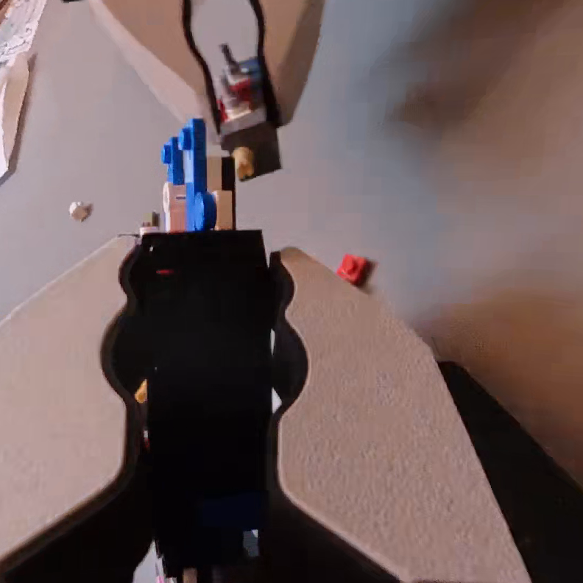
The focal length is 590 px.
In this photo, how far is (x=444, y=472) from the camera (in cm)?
7.8

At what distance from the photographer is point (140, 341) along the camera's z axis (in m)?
0.115

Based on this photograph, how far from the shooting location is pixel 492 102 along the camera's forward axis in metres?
0.185

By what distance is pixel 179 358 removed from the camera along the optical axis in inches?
4.60

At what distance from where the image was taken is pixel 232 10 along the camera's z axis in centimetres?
30.1

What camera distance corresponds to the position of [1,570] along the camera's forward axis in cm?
5.8

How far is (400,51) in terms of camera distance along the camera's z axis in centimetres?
21.7

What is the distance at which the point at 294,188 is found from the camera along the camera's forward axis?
225 mm
